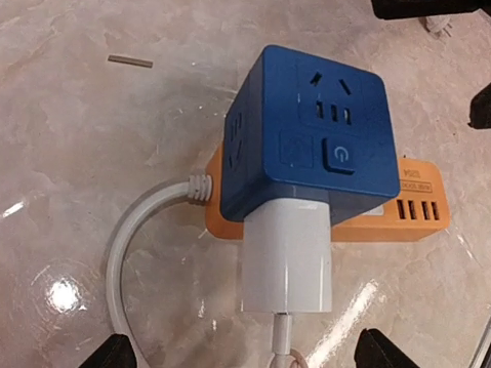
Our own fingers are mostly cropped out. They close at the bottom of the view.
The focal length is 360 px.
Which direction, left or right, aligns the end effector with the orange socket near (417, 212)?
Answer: right
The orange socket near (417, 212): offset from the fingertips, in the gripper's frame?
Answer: 4.3 inches right / 1.0 inches down / 4.4 inches forward
